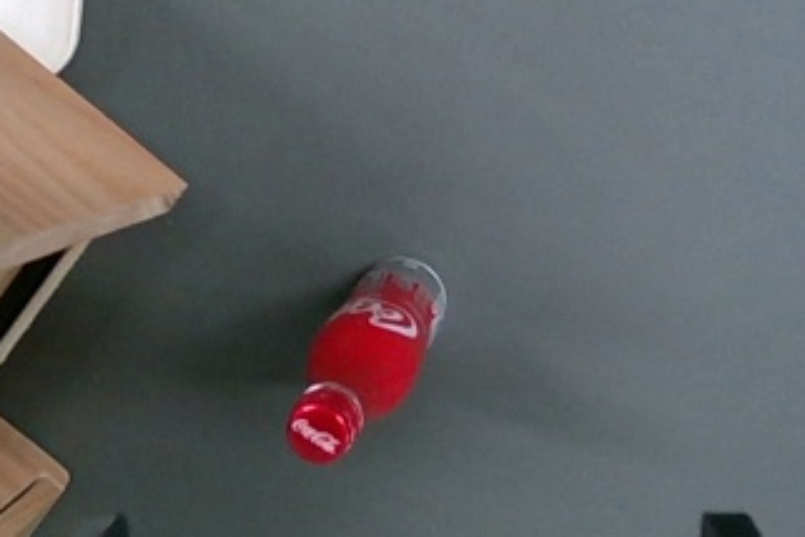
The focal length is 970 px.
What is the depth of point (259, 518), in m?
0.61
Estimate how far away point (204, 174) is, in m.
0.57
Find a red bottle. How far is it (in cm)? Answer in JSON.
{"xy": [367, 352], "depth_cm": 44.5}
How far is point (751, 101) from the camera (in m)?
0.54
